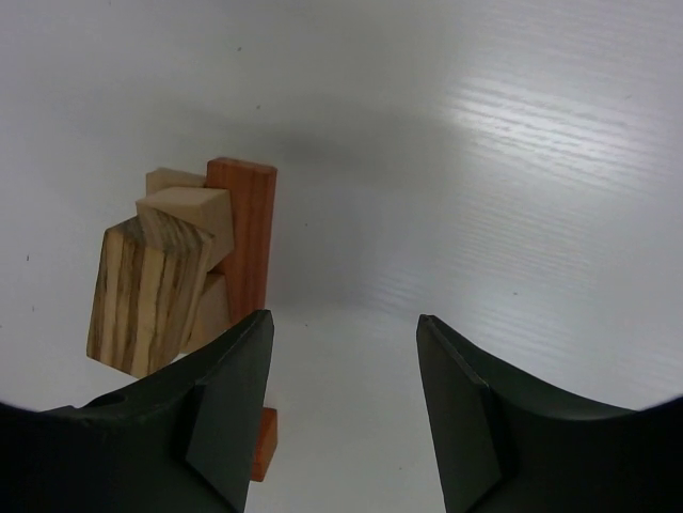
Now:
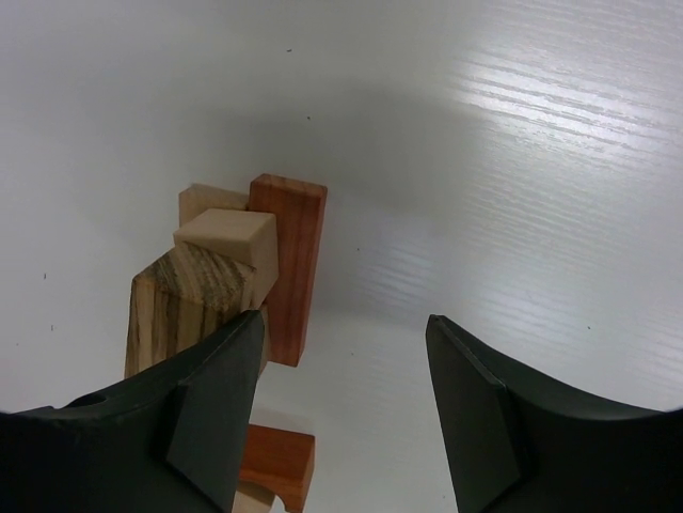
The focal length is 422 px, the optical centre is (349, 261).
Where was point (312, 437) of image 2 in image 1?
[274, 411]
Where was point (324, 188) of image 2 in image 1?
[274, 169]
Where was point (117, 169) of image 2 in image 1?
[92, 157]
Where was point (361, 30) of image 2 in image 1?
[297, 30]
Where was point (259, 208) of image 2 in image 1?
[215, 185]
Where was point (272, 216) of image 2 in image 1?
[226, 191]
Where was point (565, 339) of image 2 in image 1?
[493, 302]
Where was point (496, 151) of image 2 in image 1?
[418, 131]
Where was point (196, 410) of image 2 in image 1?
on the gripper
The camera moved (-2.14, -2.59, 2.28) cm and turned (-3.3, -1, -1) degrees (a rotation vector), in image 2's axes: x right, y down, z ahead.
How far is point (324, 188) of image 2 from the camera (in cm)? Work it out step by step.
Match in image 1: (274, 169)
Lens distortion: small
With the camera's turn undone = (274, 169) rotated by (3.3, 1, 1) degrees = (282, 142)
Shift in y = 142 − 188 = -46 px
Pixels from centre = 142 − 261 = -119 px
Depth = (focal length × move down − pixels from centre × move ahead) / shift = (422 × (-2.59) − (-119) × 2.28) / (-46) = (-1092.98 − (-271.32)) / (-46) = -821.66 / (-46) = 17.9 cm
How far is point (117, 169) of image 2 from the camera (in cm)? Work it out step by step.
Match in image 1: (92, 157)
Lens distortion: small
With the camera's turn undone = (92, 157) rotated by (3.3, 1, 1) degrees = (100, 128)
Shift in y = 128 − 169 = -41 px
Pixels from centre = 128 − 261 = -133 px
Depth = (focal length × move down − pixels from centre × move ahead) / shift = (422 × (-2.59) − (-133) × 2.28) / (-41) = (-1092.98 − (-303.24)) / (-41) = -789.74 / (-41) = 19.3 cm
